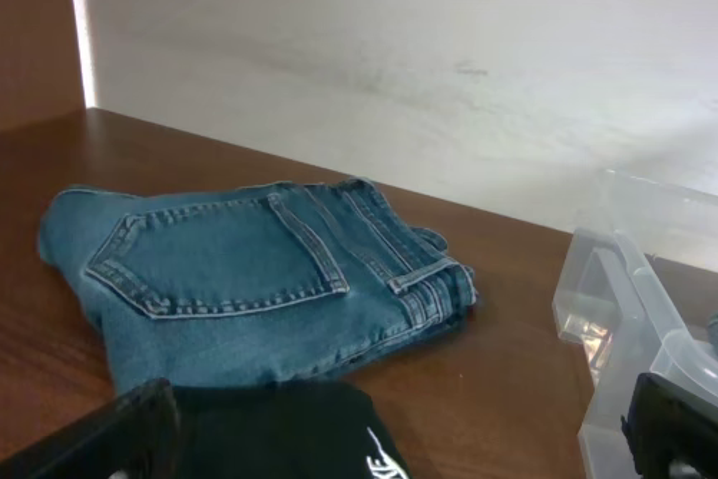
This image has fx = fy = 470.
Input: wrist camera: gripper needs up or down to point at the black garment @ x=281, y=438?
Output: Down
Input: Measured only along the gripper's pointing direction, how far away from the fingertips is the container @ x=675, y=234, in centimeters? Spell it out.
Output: Thirty-four centimetres
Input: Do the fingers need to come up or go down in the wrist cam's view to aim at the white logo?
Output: Down
